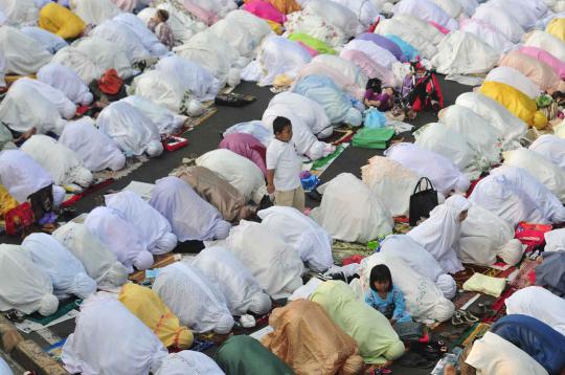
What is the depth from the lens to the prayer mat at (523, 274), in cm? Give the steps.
Opposite edges: (536, 259), (517, 289)
True size parallel to the image plane ≈ 37.3 cm
Apparent size = √((536 − 517)² + (289 − 259)²) = 36 px
Focal length ≈ 1090 px
Depth = focal length × true size ÷ apparent size = 1090 × 37.3 ÷ 36 = 1129.4 cm
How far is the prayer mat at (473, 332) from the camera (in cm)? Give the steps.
Opposite edges: (461, 346), (486, 323)
True size parallel to the image plane ≈ 33.5 cm
Apparent size = √((486 − 461)² + (346 − 323)²) = 34 px
Depth = focal length × true size ÷ apparent size = 1090 × 33.5 ÷ 34 = 1074.0 cm
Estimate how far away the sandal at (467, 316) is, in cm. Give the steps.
Opposite edges: (459, 315), (479, 319)
True size parallel to the image plane ≈ 20.7 cm
Apparent size = √((479 − 459)² + (319 − 315)²) = 20 px
Depth = focal length × true size ÷ apparent size = 1090 × 20.7 ÷ 20 = 1128.2 cm
